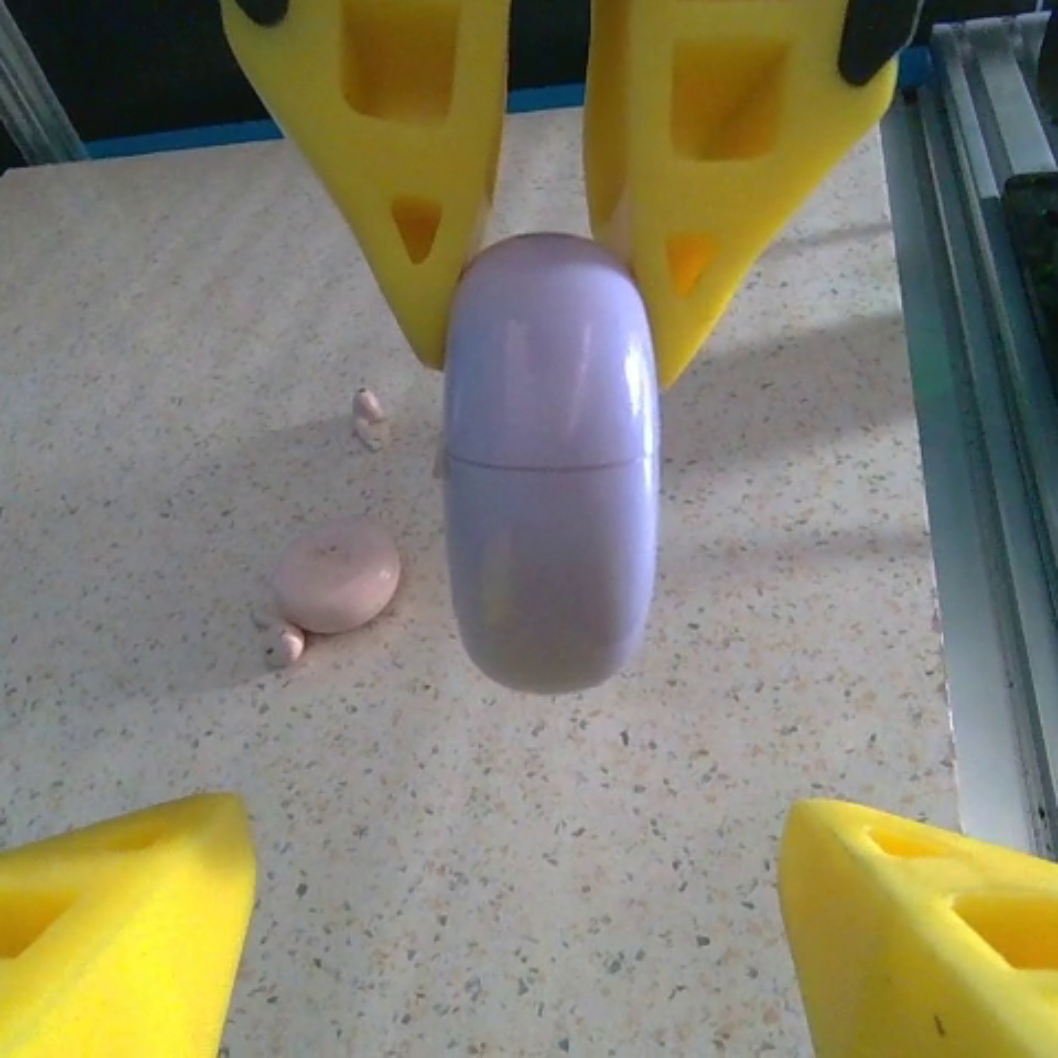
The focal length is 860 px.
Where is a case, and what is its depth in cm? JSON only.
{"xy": [547, 463], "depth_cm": 7.2}
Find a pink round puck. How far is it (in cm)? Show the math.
Pixel: (338, 578)
Edges: (276, 609), (397, 549)
Size in the image = sqrt((397 - 276)**2 + (609 - 549)**2) = 135 px
Actual size ~ 5.0 cm
Distance from the camera = focal length * actual size / size in the image = 860 * 5.0 / 135 = 31.9 cm
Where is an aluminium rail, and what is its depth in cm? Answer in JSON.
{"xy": [1054, 530], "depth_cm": 29.8}
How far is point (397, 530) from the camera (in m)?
0.358
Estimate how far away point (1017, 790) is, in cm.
24.9
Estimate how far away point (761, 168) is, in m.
0.081
